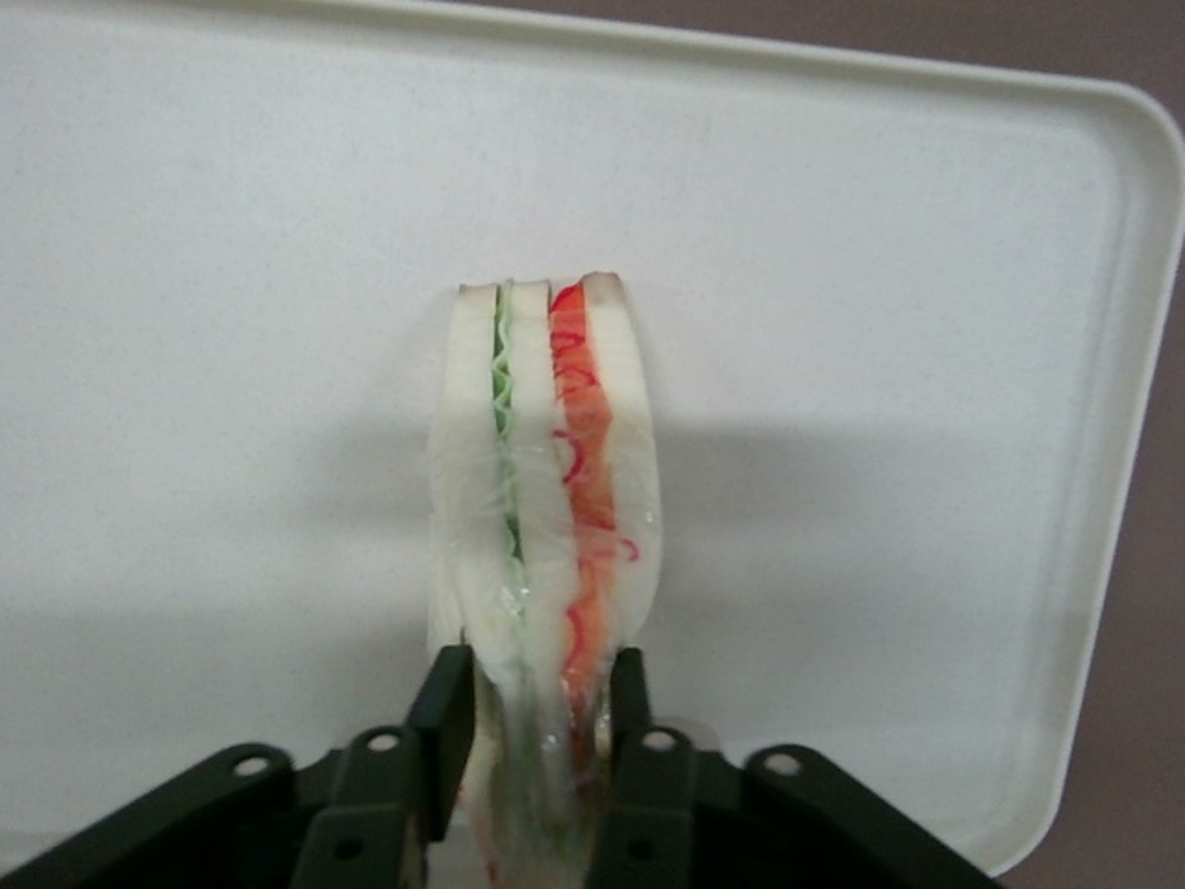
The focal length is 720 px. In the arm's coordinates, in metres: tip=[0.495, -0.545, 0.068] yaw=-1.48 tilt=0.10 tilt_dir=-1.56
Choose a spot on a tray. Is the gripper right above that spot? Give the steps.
Tray: pixel (895, 267)
Going straight down, the gripper lands at: (544, 684)
Offset right in the image ≈ 0.110 m
Offset up in the image ≈ 0.096 m
Image right, in the arm's axes = (cos(yaw), sin(yaw)) = (cos(-1.48), sin(-1.48)) = (0.091, -0.996)
Image up, in the arm's axes = (-sin(yaw), cos(yaw)) = (0.996, 0.091)
Move = offset right × image right + offset up × image up = 0.110 × (0.091, -0.996) + 0.096 × (0.996, 0.091) = (0.106, -0.101) m
New position = tip + move = (0.495, -0.545) + (0.106, -0.101) = (0.601, -0.646) m
Length of the move = √(0.106² + (-0.101)²) = 0.146 m
Lined up (within 0.02 m)? 0.146 ≥ 0.02, so no
